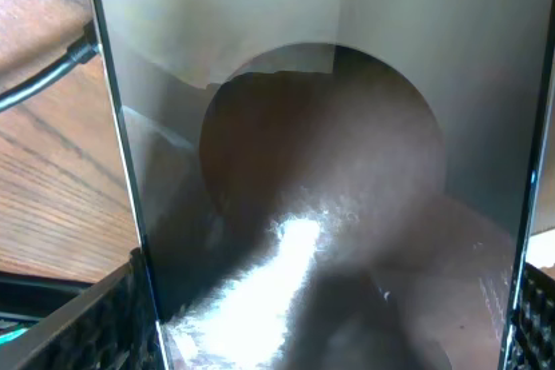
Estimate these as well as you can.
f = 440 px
[request] What's the offset between my fingertips and the phone at (328, 23), per axis of my own frame?
[reply] 0.001 meters to the left, 0.057 meters up and 0.002 meters forward
